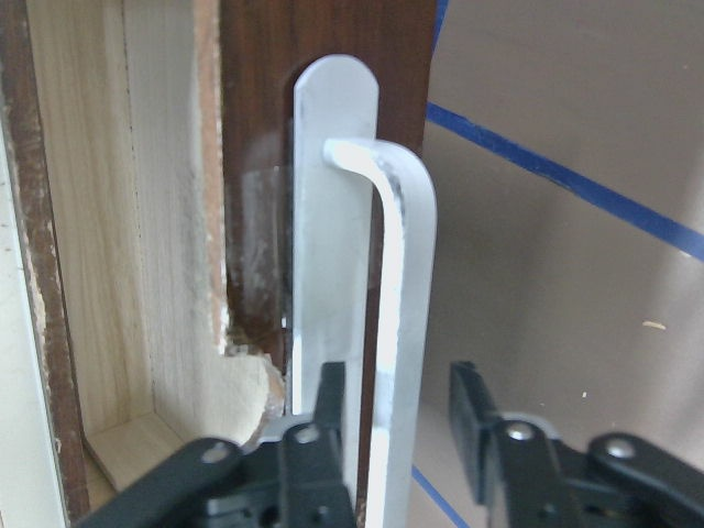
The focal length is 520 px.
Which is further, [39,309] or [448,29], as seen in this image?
[448,29]

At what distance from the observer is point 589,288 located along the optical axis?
25.2 centimetres

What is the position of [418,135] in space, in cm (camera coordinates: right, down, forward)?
(1.8, -4.0, 16.4)

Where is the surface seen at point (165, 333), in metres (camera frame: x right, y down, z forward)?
(-0.113, 0.042, 0.299)

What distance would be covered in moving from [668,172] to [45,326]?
28.7cm

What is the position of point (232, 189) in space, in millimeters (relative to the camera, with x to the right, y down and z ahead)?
(-34, -19, 138)

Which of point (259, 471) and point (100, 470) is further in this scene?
point (100, 470)

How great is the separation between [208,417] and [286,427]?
0.635ft

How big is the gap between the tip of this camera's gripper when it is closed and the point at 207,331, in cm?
13.4

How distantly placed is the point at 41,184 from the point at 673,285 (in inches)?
10.93

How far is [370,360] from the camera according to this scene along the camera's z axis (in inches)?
6.39

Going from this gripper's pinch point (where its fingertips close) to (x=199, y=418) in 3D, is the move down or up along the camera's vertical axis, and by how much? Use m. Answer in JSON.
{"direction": "down", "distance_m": 0.051}

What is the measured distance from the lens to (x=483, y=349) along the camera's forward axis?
0.31 metres

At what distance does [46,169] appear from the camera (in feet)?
0.74

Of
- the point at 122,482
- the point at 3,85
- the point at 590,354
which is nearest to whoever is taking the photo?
the point at 3,85

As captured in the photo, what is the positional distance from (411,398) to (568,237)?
14.6cm

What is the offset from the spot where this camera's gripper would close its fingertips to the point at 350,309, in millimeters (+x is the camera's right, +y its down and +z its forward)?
(-15, -24, 3)

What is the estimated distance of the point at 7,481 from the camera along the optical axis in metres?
0.26

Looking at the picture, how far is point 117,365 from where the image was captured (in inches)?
11.85

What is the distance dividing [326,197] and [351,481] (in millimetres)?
88

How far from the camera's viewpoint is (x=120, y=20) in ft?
0.77

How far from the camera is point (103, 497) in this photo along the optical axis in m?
0.28

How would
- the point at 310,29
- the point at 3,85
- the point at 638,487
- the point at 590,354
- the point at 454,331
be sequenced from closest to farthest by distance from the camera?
the point at 638,487 → the point at 310,29 → the point at 3,85 → the point at 590,354 → the point at 454,331

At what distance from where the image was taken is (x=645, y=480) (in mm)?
93

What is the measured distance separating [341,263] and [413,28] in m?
0.07

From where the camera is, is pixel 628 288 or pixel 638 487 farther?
pixel 628 288

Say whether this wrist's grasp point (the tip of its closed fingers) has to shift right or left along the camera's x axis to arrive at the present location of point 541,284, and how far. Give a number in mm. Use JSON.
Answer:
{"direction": "right", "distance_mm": 84}
